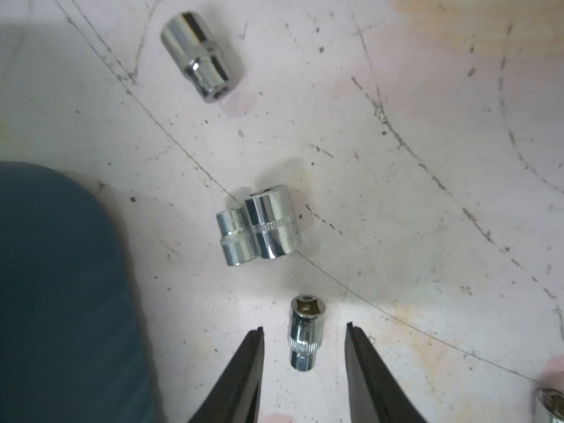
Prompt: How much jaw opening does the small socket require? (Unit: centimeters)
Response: Around 1.5 centimeters.

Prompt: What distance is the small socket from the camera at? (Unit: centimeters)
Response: Around 10.7 centimeters.

